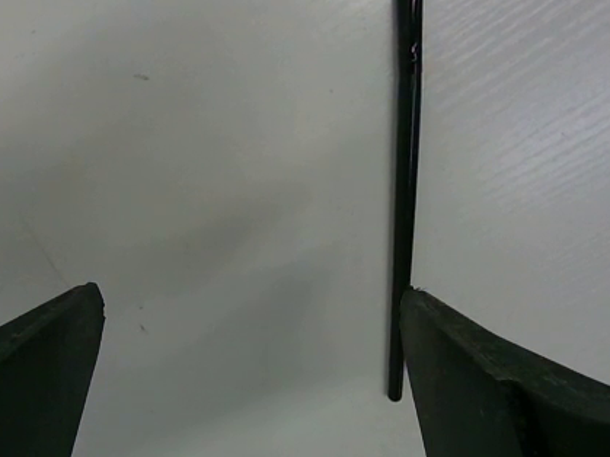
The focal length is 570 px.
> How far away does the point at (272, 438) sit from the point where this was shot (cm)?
roughly 23.5 cm
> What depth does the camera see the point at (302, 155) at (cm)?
roughly 19.3 cm
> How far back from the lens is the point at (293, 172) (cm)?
roughly 19.5 cm
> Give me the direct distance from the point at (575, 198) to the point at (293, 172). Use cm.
roughly 10.0 cm
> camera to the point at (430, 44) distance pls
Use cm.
roughly 18.3 cm
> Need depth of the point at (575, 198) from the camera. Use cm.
roughly 20.4 cm
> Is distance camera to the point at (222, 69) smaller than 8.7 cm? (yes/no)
no
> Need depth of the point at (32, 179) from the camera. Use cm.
roughly 19.1 cm
